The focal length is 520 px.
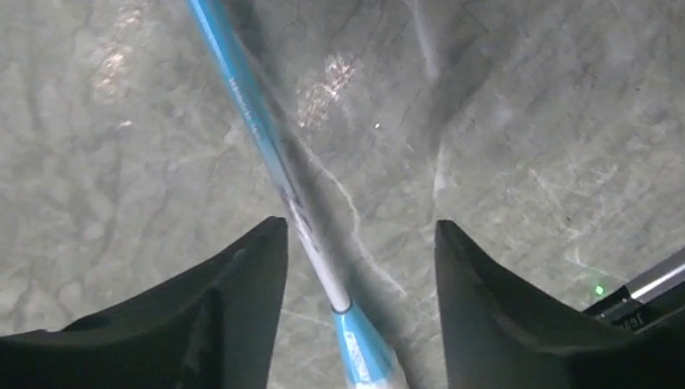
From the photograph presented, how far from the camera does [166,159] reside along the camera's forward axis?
16.0 centimetres

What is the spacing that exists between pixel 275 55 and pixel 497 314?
8.9 cm

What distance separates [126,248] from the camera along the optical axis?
0.188 metres

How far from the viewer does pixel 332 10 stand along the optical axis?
127 mm

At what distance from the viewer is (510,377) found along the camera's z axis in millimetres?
61

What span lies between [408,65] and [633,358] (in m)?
0.111

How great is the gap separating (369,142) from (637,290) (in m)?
0.148

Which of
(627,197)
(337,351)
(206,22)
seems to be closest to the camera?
(206,22)

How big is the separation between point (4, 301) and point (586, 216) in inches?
8.74

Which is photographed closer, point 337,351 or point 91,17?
point 91,17

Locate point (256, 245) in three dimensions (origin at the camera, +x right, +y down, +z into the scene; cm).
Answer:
(-1.9, 1.1, 11.8)

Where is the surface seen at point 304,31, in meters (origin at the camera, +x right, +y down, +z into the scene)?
(-0.010, -0.042, 0.131)

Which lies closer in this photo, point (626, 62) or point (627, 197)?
point (626, 62)

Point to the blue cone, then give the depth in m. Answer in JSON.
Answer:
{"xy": [365, 345], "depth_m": 0.207}

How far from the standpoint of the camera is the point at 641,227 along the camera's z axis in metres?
0.190

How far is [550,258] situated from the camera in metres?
0.201

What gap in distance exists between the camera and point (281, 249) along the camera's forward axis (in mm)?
140

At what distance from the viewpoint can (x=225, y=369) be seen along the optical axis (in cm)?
9.4
